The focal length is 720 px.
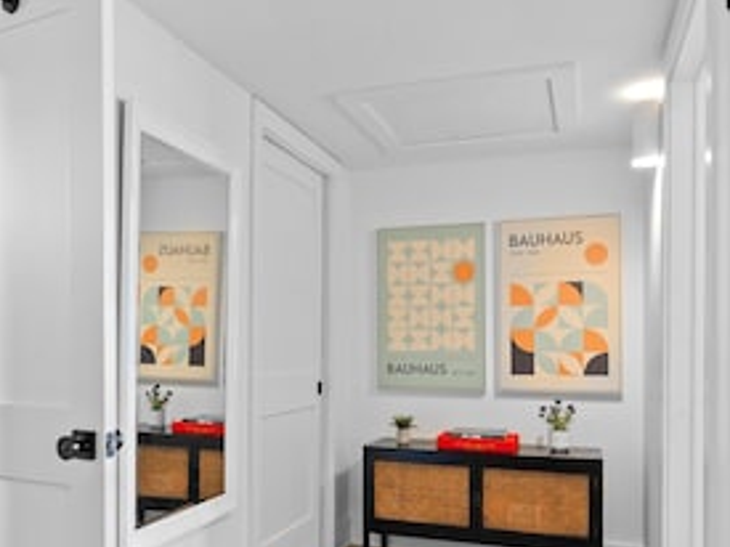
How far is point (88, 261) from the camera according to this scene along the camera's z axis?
5.67 feet

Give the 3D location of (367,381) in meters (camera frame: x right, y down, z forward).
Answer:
(0.00, 0.69, 4.45)

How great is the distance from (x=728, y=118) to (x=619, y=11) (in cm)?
119

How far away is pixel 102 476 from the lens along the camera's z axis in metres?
1.64

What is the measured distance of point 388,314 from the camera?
4428 millimetres

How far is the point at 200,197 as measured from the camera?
2825 mm

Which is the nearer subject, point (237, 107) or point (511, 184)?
point (237, 107)

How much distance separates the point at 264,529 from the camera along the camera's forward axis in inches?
131

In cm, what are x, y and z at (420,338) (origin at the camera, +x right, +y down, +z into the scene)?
(32, 41, 436)

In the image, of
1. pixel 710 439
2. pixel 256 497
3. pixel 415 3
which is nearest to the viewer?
pixel 710 439

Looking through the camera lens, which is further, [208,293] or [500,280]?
[500,280]

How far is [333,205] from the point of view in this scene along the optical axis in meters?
4.28

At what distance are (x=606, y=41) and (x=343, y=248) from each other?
1.99m

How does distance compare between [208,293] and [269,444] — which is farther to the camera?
[269,444]

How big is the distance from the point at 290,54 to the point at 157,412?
145 centimetres

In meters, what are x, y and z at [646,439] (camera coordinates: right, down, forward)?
(1.47, 0.89, 3.83)

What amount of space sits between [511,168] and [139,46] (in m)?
2.44

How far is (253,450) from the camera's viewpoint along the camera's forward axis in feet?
10.1

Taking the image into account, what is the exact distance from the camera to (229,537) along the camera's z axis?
9.34 ft

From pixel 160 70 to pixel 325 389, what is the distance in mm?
2091

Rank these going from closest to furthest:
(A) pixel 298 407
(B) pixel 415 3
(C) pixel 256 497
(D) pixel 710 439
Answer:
(D) pixel 710 439 < (B) pixel 415 3 < (C) pixel 256 497 < (A) pixel 298 407

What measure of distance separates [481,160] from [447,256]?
0.58m

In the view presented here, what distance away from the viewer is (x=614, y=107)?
11.4 ft
